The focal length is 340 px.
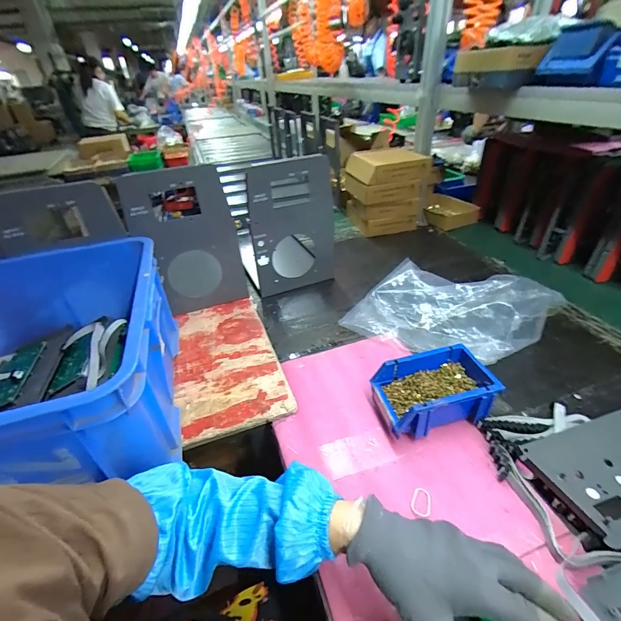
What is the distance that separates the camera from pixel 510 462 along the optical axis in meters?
0.442

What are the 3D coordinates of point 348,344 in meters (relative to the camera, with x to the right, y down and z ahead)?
(0.076, 0.068, 0.675)

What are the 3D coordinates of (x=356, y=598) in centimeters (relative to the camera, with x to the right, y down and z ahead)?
(4.8, 30.3, 35.5)

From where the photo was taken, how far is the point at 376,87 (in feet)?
4.040

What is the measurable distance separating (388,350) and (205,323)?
39.5 centimetres

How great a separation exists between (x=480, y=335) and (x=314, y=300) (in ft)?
1.225

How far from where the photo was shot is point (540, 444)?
1.500 ft

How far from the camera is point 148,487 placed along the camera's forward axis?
0.327 metres

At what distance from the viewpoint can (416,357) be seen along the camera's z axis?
1.722 feet

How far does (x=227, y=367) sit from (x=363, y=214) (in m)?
0.696

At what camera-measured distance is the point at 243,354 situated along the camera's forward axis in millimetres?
647

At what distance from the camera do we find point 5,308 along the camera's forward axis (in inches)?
24.57

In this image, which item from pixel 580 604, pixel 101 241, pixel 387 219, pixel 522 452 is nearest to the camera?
pixel 580 604

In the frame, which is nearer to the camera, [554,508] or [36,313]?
[554,508]

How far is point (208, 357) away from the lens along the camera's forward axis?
25.57 inches

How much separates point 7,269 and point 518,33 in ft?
3.830

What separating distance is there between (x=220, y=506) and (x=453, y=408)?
0.333m

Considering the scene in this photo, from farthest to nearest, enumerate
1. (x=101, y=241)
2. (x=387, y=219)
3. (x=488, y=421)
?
(x=387, y=219)
(x=101, y=241)
(x=488, y=421)

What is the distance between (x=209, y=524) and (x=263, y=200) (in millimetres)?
586

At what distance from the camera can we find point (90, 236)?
609 mm

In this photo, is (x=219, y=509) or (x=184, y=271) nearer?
(x=219, y=509)

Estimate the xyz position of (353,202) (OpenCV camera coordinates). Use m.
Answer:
(0.158, -0.398, 1.241)

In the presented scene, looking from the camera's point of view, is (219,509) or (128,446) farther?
(128,446)
